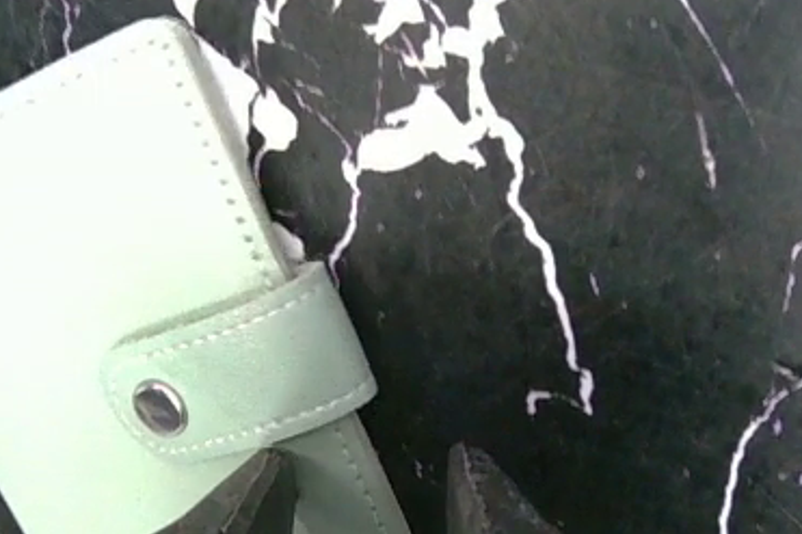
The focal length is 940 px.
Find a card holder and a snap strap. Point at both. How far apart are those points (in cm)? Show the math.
Card holder: pixel (63, 212), depth ≈ 14.4 cm
Snap strap: pixel (241, 379), depth ≈ 14.1 cm
Difference in the image plane ≈ 3.8 cm
Depth difference = 14.4 − 14.1 = 0.3 cm
Total distance = √(difference in the image plane² + depth difference²) = √(3.8² + 0.3²) = 3.8 cm
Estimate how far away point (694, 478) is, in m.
0.140
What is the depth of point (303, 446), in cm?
15.0
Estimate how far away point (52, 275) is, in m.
0.148
